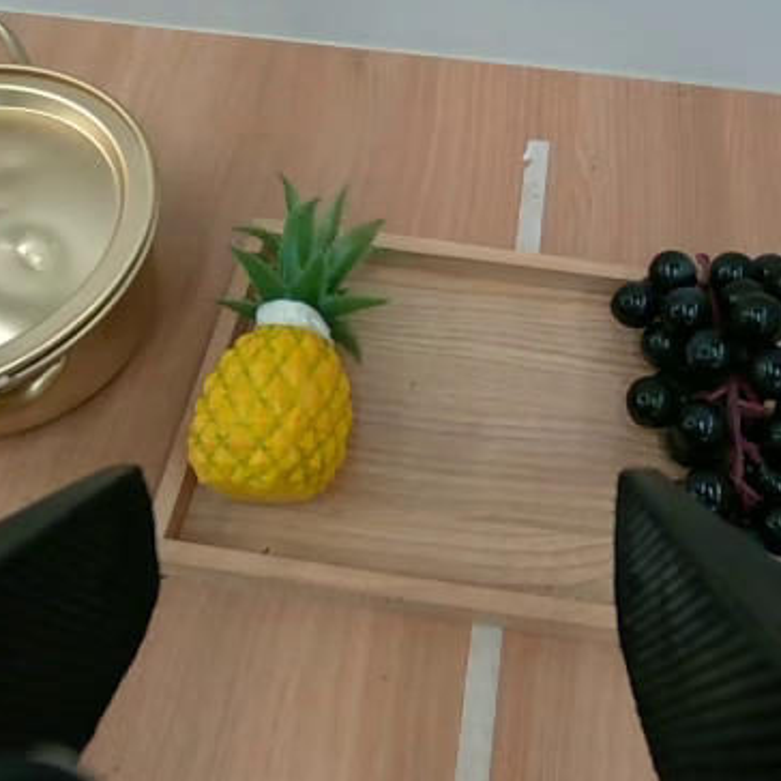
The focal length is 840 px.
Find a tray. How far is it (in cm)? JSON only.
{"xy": [468, 505], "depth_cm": 33.8}
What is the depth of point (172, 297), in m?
0.398
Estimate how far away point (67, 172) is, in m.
0.347
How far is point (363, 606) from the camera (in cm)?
32.2
